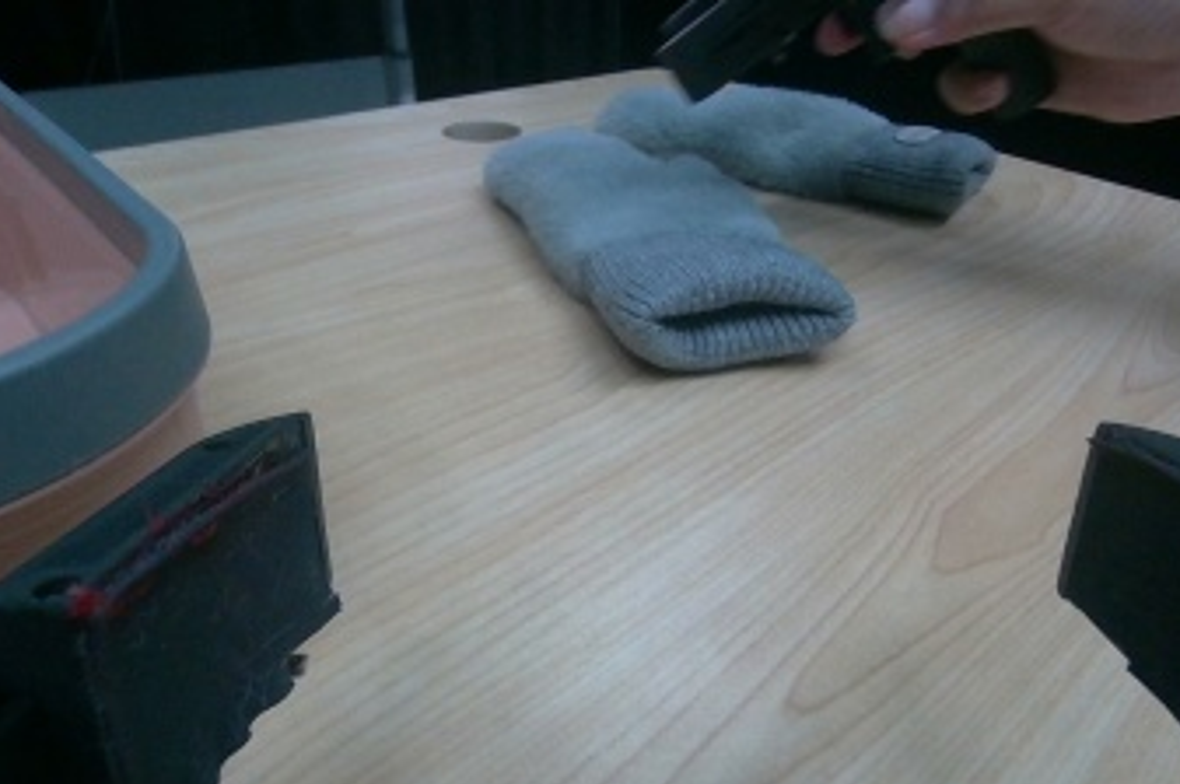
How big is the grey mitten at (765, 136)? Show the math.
Actual size ≈ 21.4 cm
Endpoints: (608, 105), (986, 181)
Size in the image = √((986 − 608)² + (181 − 105)²) = 386 px
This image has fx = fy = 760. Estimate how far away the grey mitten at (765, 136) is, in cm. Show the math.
Distance from the camera = focal length × actual size / size in the image = 760 × 21.4 / 386 = 42.1 cm
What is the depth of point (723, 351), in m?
0.254
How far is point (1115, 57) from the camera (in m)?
0.264
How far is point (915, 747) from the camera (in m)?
0.150
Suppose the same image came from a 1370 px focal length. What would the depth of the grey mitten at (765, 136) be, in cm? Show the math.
Distance from the camera = focal length × actual size / size in the image = 1370 × 21.4 / 386 = 76.0 cm
